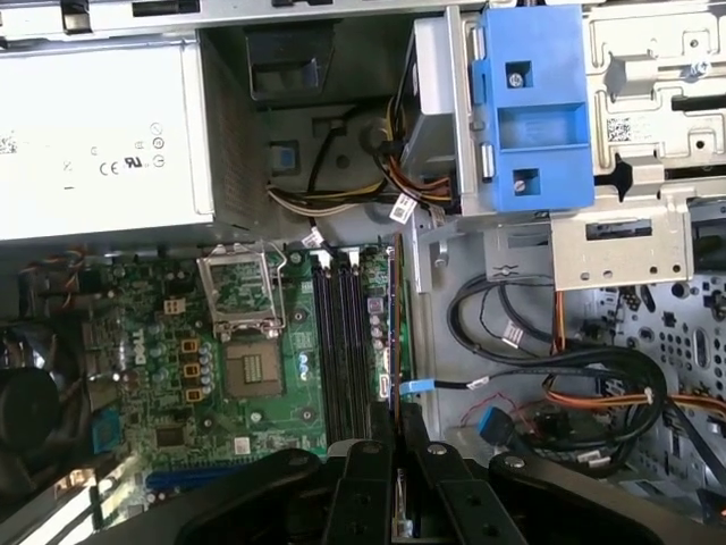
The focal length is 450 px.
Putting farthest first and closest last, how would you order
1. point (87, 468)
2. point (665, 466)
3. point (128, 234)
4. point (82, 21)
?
1. point (87, 468)
2. point (665, 466)
3. point (128, 234)
4. point (82, 21)

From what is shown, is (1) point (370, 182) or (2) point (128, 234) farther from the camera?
(1) point (370, 182)

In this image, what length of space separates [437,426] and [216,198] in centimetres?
25.2

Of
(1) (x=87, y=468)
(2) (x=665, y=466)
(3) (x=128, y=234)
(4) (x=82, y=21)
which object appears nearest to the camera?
(4) (x=82, y=21)

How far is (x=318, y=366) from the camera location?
1.103 feet

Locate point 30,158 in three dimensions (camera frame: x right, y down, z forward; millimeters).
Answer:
(-142, -51, 189)

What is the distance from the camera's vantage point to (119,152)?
18.9 centimetres

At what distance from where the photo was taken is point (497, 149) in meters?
0.179

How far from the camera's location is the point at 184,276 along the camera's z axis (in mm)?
330

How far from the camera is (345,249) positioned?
32.5 centimetres

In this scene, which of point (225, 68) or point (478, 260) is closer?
point (225, 68)

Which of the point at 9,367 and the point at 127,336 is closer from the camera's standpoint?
the point at 9,367

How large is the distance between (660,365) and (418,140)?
8.20 inches

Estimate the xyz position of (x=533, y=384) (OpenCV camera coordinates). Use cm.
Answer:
(13.2, 8.3, 34.7)

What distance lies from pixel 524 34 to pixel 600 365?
226 millimetres

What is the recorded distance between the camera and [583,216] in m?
0.190

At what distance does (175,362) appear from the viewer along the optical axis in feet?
1.095

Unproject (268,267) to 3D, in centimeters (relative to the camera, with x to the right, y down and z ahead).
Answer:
(-6.8, -0.7, 31.7)

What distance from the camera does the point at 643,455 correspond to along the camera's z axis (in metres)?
0.303

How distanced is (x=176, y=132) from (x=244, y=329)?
17.5 centimetres

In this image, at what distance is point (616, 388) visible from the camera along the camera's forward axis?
0.332m

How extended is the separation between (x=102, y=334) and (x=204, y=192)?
0.207 metres

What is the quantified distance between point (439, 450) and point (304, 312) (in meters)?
0.228
